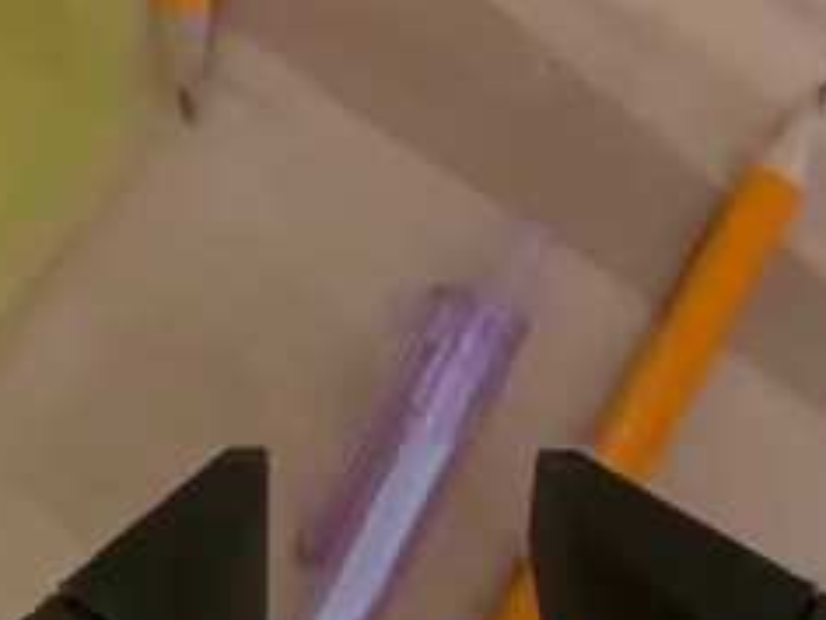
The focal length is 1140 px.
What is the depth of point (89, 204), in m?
0.173
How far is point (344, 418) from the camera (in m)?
0.175
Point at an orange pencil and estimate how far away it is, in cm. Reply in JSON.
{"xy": [677, 359], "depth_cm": 17.1}
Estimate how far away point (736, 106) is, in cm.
17.6
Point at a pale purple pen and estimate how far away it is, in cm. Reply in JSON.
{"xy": [421, 429], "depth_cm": 17.4}
